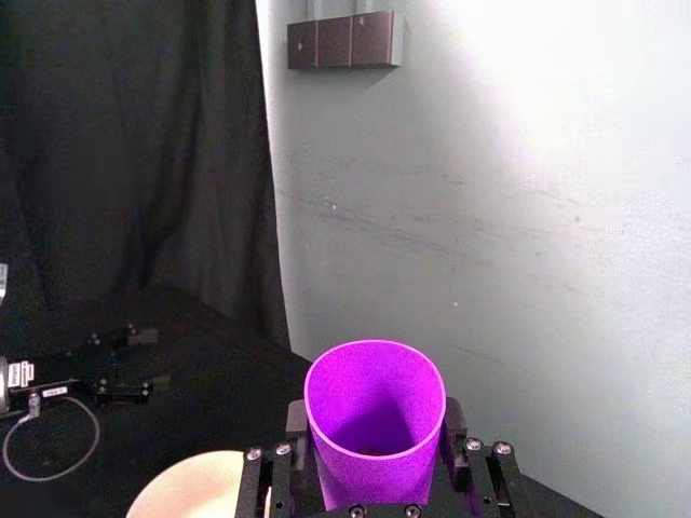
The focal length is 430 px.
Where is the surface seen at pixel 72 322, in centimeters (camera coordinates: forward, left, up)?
(79.9, 51.5, -11.8)

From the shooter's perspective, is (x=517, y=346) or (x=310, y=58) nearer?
(x=517, y=346)

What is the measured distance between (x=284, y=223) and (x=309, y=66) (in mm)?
378

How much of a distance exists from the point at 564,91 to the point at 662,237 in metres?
0.251

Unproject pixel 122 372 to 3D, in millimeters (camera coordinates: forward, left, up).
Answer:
(650, 342, -174)

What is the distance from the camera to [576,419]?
727mm

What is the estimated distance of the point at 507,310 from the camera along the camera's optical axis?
758 millimetres

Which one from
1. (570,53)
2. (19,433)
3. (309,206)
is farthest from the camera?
(309,206)

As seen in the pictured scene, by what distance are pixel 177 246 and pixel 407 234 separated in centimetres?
52.9

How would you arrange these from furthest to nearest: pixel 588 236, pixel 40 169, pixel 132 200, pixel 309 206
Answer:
pixel 309 206 > pixel 132 200 > pixel 40 169 > pixel 588 236

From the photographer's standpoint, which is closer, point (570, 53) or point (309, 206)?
point (570, 53)

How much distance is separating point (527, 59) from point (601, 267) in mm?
336

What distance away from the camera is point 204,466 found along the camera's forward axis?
40.6 centimetres

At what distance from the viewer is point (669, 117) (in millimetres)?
552

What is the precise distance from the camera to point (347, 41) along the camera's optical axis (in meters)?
0.800

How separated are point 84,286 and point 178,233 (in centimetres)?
22.0

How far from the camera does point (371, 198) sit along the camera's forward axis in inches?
34.98

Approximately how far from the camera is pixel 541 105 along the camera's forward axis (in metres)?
0.644

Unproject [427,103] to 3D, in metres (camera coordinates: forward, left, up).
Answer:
(0.763, -0.148, 0.282)

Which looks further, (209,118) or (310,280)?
(310,280)

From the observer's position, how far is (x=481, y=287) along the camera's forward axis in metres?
0.781

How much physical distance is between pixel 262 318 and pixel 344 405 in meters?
0.890

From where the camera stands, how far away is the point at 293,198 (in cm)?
103.9
